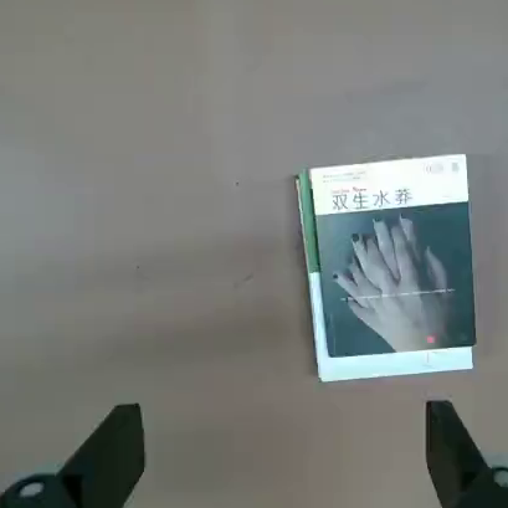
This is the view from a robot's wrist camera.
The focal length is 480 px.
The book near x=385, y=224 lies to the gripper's right.
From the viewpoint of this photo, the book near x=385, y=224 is 519 mm away.
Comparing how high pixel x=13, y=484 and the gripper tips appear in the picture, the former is lower.
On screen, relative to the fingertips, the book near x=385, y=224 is higher.
